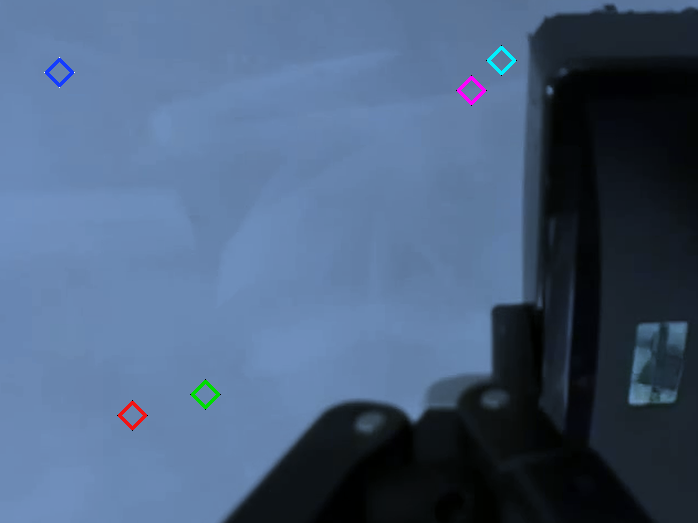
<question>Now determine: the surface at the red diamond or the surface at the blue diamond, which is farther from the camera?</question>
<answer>the surface at the red diamond</answer>
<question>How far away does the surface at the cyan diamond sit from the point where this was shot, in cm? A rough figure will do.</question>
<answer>around 24 cm</answer>
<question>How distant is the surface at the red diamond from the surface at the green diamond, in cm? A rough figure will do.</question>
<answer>around 2 cm</answer>
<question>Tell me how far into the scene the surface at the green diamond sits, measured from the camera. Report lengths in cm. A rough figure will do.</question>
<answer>around 25 cm</answer>
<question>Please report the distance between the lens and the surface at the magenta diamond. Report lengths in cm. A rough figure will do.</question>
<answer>around 24 cm</answer>
